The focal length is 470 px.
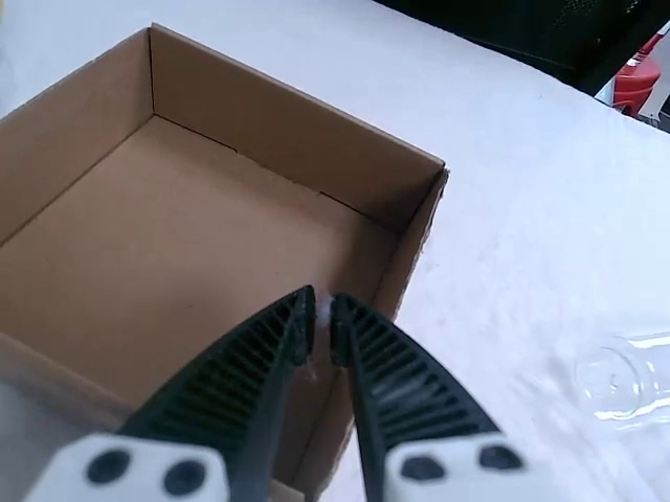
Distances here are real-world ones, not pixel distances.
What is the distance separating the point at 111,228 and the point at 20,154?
0.160 ft

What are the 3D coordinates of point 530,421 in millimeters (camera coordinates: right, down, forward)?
(85, 78, 216)

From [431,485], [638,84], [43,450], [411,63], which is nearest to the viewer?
[431,485]

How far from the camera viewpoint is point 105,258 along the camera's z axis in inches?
8.44

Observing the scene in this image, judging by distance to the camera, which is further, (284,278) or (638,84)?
(638,84)

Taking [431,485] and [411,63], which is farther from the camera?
[411,63]

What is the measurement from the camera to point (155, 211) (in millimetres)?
236

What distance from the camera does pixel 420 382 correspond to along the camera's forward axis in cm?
10.0

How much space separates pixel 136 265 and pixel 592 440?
0.735ft

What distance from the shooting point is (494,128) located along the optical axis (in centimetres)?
36.4

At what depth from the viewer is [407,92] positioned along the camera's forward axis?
14.41 inches

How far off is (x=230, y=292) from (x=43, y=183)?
9.5 cm

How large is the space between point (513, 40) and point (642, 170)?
0.24 m

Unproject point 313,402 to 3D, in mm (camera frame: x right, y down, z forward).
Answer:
(-13, 61, 190)

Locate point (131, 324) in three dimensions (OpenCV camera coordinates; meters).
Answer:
(-0.089, 0.031, 0.198)

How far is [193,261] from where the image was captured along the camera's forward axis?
224 millimetres

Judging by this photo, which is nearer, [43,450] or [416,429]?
[416,429]

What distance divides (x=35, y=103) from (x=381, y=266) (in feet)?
0.55

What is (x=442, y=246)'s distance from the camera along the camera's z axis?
0.893 ft

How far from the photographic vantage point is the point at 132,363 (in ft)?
0.62

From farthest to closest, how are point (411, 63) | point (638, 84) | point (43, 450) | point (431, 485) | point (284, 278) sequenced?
1. point (638, 84)
2. point (411, 63)
3. point (284, 278)
4. point (43, 450)
5. point (431, 485)

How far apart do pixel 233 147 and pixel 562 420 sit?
220mm

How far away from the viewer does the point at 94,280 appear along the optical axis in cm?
20.7
